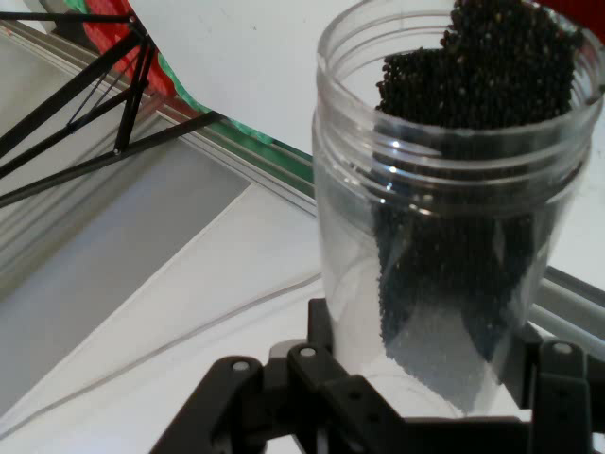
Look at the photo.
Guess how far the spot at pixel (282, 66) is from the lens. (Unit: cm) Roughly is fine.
~52 centimeters
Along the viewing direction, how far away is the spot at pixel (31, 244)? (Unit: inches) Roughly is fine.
~42 inches
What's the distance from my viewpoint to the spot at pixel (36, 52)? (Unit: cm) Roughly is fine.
~150 centimeters
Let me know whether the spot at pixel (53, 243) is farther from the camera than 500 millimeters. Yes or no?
yes
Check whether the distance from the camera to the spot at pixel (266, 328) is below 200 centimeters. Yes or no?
yes
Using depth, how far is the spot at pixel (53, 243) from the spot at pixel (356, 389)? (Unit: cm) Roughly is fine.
~104 centimeters
